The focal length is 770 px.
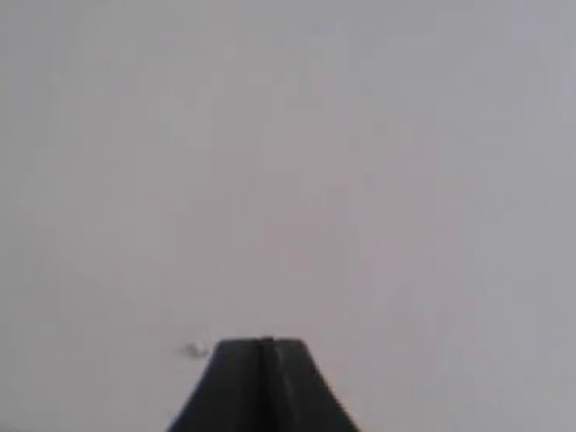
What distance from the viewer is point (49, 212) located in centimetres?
64.7

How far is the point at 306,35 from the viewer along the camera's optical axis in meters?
0.649

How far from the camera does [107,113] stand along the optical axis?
63.6cm

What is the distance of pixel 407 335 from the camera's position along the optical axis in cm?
72.9

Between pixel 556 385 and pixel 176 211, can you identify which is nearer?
pixel 176 211

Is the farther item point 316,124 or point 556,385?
point 556,385

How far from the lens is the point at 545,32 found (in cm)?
68.2

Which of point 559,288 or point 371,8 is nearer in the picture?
point 371,8

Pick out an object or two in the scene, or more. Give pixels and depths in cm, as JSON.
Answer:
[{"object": "blank wall", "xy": [261, 82], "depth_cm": 65.1}]

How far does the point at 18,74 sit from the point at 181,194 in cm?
16.5

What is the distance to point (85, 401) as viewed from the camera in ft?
2.271

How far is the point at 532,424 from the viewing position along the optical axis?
2.541 feet

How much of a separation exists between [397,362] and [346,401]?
6.1 centimetres

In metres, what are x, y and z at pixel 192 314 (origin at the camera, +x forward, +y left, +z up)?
(0.689, 0.086, -0.088)

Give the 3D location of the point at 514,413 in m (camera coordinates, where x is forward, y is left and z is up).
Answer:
(0.768, -0.218, -0.190)

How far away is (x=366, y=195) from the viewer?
0.691m

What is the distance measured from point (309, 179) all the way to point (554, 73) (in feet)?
0.775

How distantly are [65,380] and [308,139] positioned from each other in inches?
11.91
